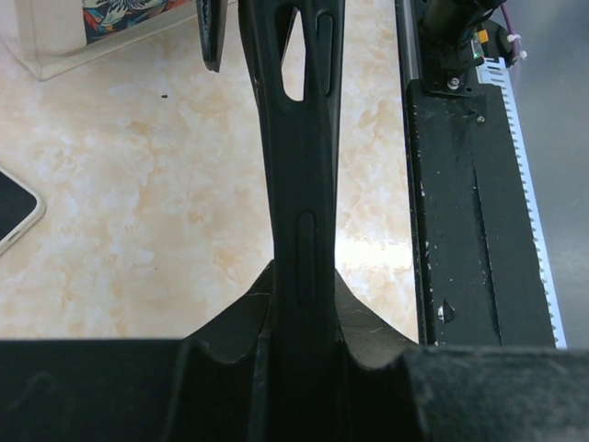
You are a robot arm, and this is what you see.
which of the spot at pixel (369, 349) and the spot at pixel (346, 92) does the camera see from farther away
Answer:
the spot at pixel (346, 92)
distance the spot at pixel (284, 351) and the spot at pixel (128, 413)
Roughly is fine.
Answer:
about 0.05m
how much further is the spot at pixel (434, 101) than the spot at pixel (128, 413) from the cam
Roughly is fine.
Answer:
about 0.42m
Which is further off, the spot at pixel (306, 354) or the spot at pixel (56, 158)?
Answer:
the spot at pixel (56, 158)
How far does the spot at pixel (284, 351) lie from the point of view of this shot? Roughly is fine.
Answer:
about 0.08m
